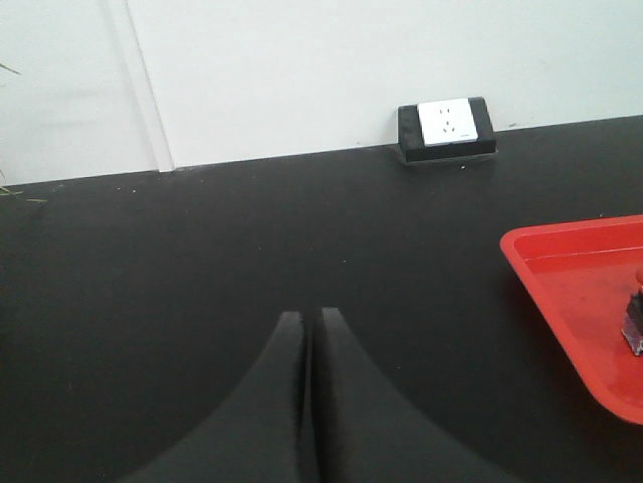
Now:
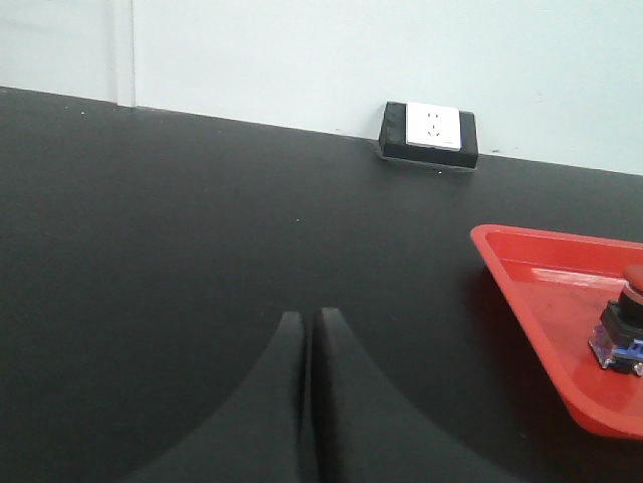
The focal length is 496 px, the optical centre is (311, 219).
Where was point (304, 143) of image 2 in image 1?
[332, 167]
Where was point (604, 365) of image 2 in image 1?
[637, 353]
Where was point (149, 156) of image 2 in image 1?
[203, 224]
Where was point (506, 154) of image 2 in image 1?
[524, 125]
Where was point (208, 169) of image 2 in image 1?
[255, 224]
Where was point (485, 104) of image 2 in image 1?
[492, 83]
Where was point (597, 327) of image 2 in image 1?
[625, 318]
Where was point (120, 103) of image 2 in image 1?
[161, 169]
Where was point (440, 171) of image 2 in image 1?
[463, 165]
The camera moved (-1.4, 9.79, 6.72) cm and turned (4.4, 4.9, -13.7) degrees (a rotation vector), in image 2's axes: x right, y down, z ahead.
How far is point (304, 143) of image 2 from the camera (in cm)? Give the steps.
Same point in image 1: (332, 167)
Lens distortion: small
With the camera's turn undone = (332, 167) rotated by (-4.4, -4.9, 13.7) degrees = (297, 206)
Disparity in y = 206 - 143 = 63 px
Pixels from centre = 206 - 219 = -13 px
Depth = (focal length × move down - pixels from centre × move ahead) / disparity = (496 × 9.79 - (-13) × 6.72) / 63 = (4855.84 - (-87.36)) / 63 = 4943.2 / 63 = 78.5 cm
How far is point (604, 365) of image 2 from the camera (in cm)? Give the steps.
Same point in image 1: (637, 353)
Lens distortion: small
With the camera's turn undone = (637, 353) rotated by (-4.4, -4.9, 13.7) degrees = (544, 455)
Disparity in y = 455 - 365 = 90 px
Pixels from centre = 455 - 219 = 236 px
Depth = (focal length × move down - pixels from centre × move ahead) / disparity = (496 × 9.79 - 236 × 6.72) / 90 = (4855.84 - 1585.92) / 90 = 3269.92 / 90 = 36.3 cm
